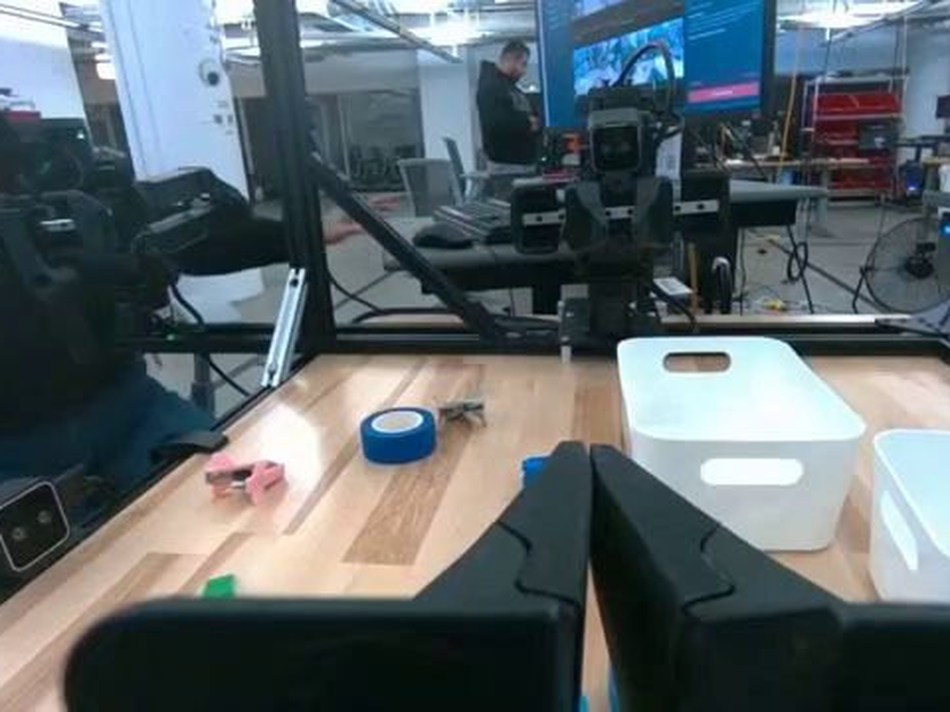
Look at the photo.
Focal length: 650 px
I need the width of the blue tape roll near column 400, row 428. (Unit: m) 0.060 m.
